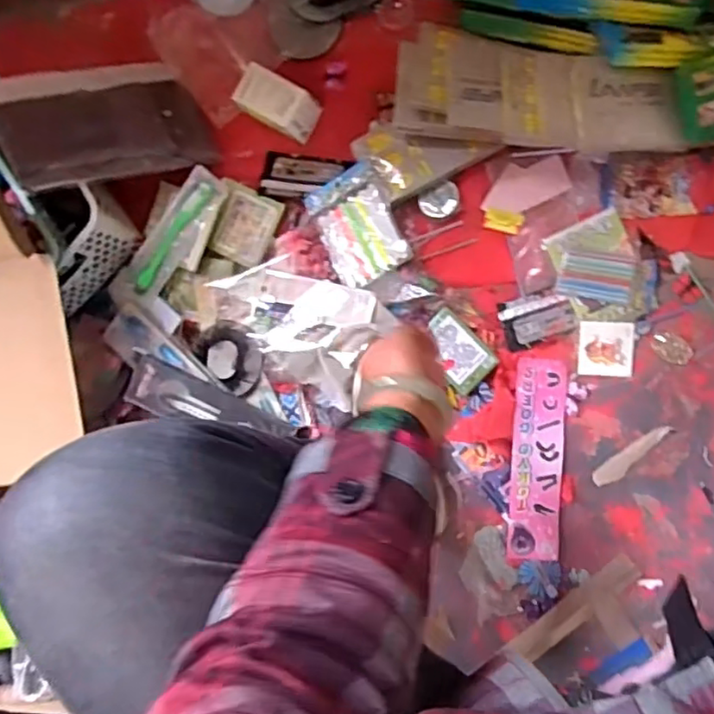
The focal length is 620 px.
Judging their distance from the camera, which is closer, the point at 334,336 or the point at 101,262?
the point at 334,336

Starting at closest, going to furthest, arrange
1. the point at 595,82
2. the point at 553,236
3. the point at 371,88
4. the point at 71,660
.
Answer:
the point at 71,660 → the point at 595,82 → the point at 553,236 → the point at 371,88

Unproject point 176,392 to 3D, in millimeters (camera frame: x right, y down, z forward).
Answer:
(-201, 47, 782)

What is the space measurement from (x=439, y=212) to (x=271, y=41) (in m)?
0.313

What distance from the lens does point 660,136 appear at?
60.7cm

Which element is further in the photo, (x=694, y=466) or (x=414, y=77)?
(x=414, y=77)

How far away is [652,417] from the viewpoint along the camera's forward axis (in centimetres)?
66.0

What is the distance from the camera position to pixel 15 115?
829 mm

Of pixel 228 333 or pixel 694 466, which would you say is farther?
pixel 228 333

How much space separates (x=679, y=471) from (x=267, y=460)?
49.0 cm

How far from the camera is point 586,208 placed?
706mm

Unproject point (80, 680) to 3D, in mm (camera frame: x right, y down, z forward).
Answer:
(-137, 167, 335)

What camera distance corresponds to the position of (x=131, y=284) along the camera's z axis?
0.878 metres

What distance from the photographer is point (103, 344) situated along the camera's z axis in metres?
0.868

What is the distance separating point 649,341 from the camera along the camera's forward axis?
66.9 centimetres

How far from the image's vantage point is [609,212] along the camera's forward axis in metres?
0.693

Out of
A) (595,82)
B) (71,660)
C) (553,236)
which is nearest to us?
(71,660)

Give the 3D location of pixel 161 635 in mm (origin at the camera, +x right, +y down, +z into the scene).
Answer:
(-98, 147, 335)

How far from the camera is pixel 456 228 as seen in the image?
29.65 inches

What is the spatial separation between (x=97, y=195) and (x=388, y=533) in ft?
2.134

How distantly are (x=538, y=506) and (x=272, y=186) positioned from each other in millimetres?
517

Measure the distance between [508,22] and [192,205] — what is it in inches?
17.17

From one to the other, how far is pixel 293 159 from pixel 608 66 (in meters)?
0.397
